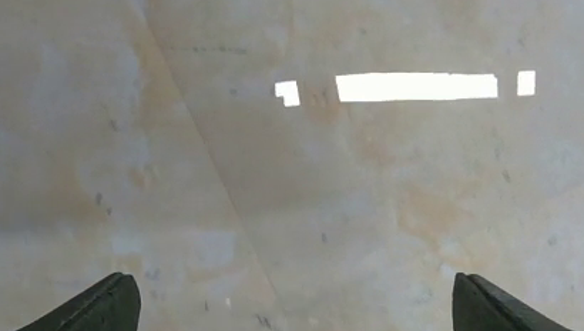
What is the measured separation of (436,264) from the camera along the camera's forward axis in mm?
198

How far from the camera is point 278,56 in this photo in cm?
18.0

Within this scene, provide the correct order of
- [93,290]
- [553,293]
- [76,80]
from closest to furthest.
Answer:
[93,290] → [76,80] → [553,293]

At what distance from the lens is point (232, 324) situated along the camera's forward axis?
0.194 meters

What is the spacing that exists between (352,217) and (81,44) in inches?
3.67

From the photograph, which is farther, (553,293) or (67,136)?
(553,293)

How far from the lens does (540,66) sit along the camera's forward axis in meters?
0.189

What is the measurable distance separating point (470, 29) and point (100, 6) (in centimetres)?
10.6

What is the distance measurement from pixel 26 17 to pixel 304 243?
102 mm

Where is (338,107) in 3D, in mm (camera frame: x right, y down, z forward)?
(14, -17, 185)

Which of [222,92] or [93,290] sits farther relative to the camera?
[222,92]

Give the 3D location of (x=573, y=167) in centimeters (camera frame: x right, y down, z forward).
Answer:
(9.1, 0.1, 19.7)

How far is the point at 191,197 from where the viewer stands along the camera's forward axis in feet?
0.606

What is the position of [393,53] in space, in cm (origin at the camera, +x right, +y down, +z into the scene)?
(3.0, -3.3, 18.3)

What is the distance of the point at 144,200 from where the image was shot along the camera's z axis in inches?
7.21

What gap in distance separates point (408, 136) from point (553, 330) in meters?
0.093

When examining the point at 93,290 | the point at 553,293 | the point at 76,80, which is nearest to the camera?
the point at 93,290

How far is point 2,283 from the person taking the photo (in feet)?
0.601

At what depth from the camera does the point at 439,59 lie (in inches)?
7.30

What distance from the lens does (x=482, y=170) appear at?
19.4 cm

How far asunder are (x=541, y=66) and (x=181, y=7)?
0.109m

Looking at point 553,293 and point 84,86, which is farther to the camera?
point 553,293

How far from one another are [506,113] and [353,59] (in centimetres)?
5.1
